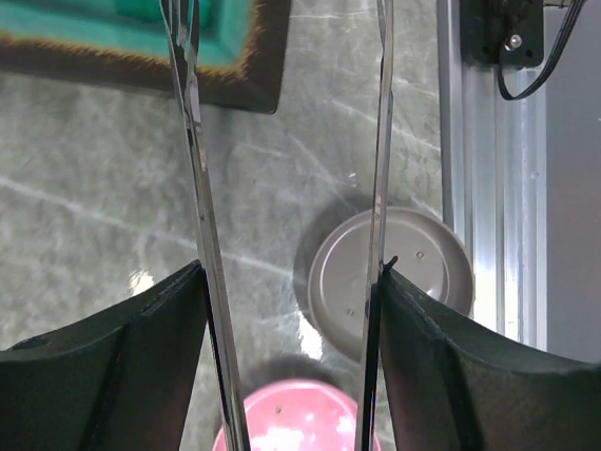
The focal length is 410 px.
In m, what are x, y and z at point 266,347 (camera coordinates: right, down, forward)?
(-0.024, 0.085, 0.289)

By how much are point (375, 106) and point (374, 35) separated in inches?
2.06

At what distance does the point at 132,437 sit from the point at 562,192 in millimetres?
368

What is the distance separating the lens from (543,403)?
0.046 m

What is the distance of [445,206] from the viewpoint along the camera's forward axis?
1.039 feet

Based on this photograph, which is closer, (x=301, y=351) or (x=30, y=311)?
(x=30, y=311)

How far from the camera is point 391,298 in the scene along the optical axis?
0.117 meters

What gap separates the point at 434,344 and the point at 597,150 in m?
0.364

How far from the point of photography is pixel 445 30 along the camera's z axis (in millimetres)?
311

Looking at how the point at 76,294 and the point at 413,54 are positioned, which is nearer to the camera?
the point at 76,294

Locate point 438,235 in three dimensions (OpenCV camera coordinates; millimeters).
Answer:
(96, 7, 284)

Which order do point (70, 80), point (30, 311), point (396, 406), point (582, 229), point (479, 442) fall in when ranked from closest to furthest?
point (479, 442)
point (396, 406)
point (70, 80)
point (30, 311)
point (582, 229)

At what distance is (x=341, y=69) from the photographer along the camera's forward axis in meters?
0.293

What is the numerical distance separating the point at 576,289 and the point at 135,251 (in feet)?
1.168

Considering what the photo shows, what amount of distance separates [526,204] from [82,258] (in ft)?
1.090

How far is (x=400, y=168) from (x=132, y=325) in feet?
0.830

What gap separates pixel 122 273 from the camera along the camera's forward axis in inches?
10.46

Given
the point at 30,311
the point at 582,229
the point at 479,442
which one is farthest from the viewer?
the point at 582,229

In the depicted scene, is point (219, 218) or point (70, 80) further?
point (219, 218)

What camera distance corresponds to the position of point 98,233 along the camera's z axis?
0.262m

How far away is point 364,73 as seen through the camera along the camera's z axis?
0.297m

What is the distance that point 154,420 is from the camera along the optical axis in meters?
0.097

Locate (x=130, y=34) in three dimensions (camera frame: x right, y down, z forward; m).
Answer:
(-0.103, -0.116, 0.248)
